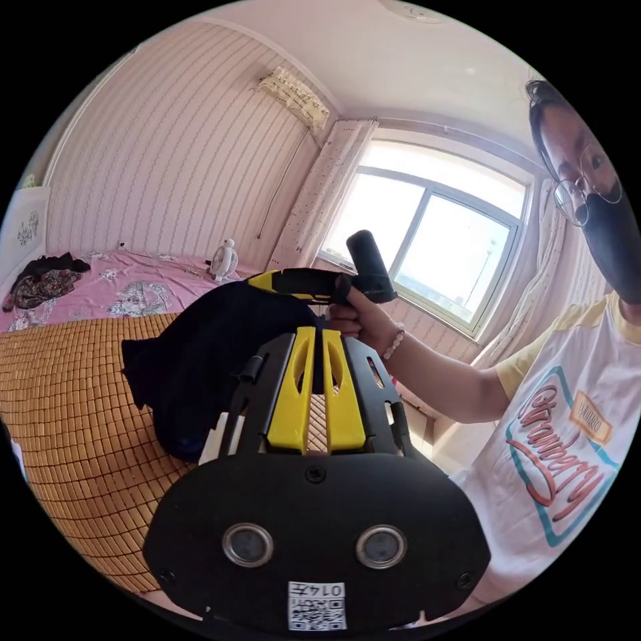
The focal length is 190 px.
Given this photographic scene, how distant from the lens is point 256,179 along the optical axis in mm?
1566

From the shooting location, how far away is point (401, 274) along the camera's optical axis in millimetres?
1844

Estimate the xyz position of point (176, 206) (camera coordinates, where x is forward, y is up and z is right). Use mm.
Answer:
(1136, 1056, -1293)

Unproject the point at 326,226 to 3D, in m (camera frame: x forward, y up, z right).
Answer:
(1.890, 1.107, 0.032)

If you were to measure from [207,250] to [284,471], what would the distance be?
2.146 metres

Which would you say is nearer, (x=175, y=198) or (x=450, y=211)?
(x=175, y=198)

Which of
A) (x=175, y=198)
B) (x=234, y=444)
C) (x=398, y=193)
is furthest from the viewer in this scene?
(x=398, y=193)

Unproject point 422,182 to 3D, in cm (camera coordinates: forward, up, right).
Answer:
(159.0, 165.2, 113.5)

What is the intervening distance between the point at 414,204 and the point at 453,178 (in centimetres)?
58.9

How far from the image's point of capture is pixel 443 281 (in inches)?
64.52

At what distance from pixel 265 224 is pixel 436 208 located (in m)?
1.960

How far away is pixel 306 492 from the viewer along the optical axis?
0.134 ft

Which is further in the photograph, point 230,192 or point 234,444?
point 230,192

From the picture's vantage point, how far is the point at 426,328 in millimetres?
1633

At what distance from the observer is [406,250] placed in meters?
1.785

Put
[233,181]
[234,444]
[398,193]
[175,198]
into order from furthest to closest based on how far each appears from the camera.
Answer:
[398,193], [233,181], [175,198], [234,444]

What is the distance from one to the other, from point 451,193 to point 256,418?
2.469 meters

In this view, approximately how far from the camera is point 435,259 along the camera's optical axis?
5.449ft

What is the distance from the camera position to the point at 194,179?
3.653 feet

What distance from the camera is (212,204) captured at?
1396 millimetres

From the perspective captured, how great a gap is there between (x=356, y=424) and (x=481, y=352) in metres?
1.924

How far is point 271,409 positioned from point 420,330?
1847 mm

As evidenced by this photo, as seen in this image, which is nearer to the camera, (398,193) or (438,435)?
(438,435)
